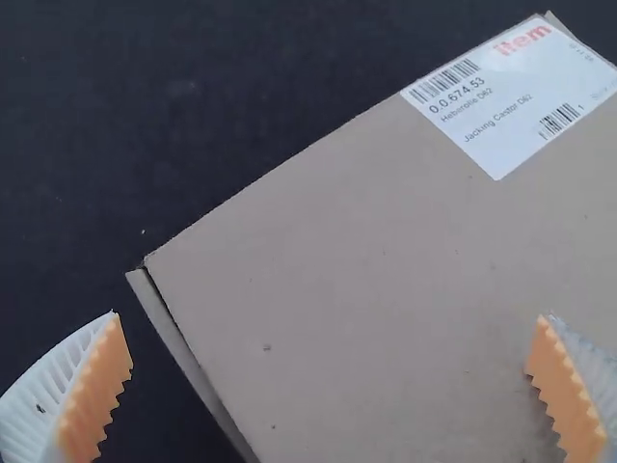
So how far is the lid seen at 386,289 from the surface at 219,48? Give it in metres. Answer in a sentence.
The real-world distance between the lid seen at 386,289 and the surface at 219,48 is approximately 0.190 metres.
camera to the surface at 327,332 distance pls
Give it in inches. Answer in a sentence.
From where the picture was taken, the surface at 327,332 is about 5.8 inches away.
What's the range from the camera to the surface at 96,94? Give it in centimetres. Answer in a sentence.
The z-distance from the camera to the surface at 96,94 is 26.8 centimetres.
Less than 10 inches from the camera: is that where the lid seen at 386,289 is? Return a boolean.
True
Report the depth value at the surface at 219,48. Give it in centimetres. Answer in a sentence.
The camera is separated from the surface at 219,48 by 27.4 centimetres.
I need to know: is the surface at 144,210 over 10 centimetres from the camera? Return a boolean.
True
